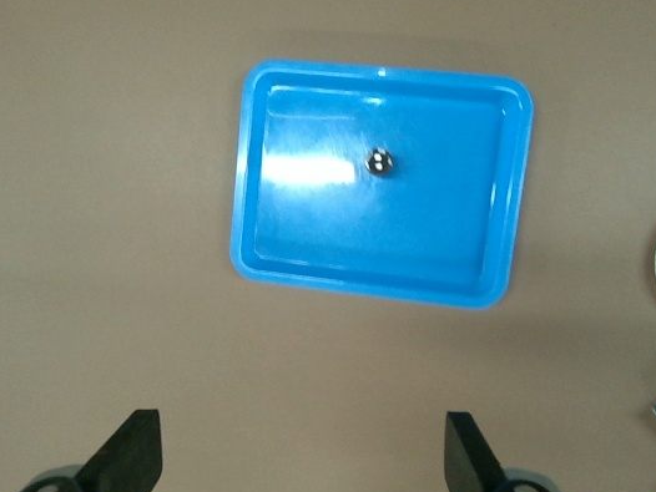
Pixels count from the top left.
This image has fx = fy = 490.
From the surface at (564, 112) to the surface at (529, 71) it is 0.06 m.
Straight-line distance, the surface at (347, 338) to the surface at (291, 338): 0.07 m.
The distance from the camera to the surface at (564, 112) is 0.56 m.
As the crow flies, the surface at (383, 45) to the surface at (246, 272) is 0.32 m.
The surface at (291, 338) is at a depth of 0.62 m.
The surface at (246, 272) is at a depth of 0.60 m.
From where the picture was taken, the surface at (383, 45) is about 0.58 m away.
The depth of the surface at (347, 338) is 0.62 m.
